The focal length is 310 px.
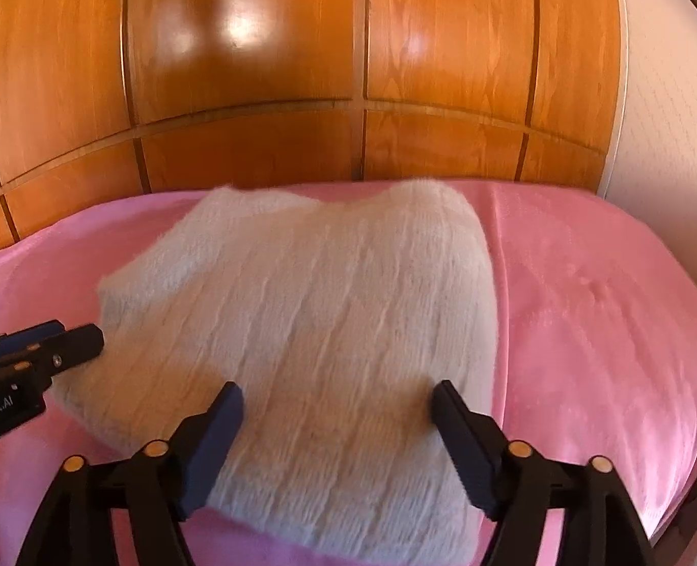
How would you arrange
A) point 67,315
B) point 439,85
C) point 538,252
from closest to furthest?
point 67,315, point 538,252, point 439,85

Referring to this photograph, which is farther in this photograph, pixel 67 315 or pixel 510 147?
pixel 510 147

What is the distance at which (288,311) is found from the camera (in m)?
0.146

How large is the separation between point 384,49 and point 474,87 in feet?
0.742

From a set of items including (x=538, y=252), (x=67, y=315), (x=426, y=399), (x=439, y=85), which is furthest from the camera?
(x=439, y=85)

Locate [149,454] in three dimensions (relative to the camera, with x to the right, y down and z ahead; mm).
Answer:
(-53, 45, 62)

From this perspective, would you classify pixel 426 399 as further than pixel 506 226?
No

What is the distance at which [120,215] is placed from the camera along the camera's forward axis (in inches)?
15.97

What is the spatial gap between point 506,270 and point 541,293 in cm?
4.5

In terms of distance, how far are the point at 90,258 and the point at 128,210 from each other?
0.143 meters

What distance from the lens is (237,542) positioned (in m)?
0.102

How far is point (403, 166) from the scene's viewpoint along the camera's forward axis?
24.84 inches

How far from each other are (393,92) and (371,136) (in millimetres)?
104

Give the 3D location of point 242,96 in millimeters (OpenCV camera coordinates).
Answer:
(-181, -335, 465)

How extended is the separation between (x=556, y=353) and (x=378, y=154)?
1.677 ft

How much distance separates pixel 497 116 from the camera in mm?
611

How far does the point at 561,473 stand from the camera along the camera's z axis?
6.2cm

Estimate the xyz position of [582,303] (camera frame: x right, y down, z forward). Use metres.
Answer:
(0.257, 0.015, 0.274)

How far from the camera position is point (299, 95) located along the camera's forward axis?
493mm

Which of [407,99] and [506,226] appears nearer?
[506,226]

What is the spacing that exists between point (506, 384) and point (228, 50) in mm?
605

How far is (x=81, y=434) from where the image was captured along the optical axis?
12.8cm

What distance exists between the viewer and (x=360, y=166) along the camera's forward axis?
60.8 cm
